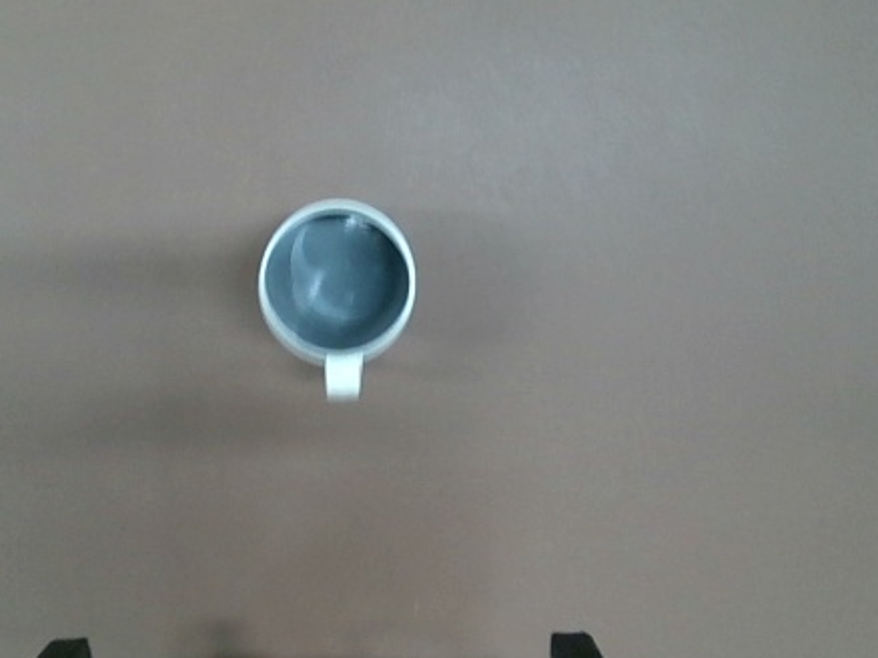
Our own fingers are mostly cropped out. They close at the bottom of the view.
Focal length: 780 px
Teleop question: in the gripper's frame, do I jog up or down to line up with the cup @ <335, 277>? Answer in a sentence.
In the end effector's frame, pointing straight at the cup @ <335, 277> requires the gripper to move up.
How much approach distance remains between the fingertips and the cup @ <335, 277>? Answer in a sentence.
To be level with the cup @ <335, 277>, the gripper must still advance 33.9 cm.
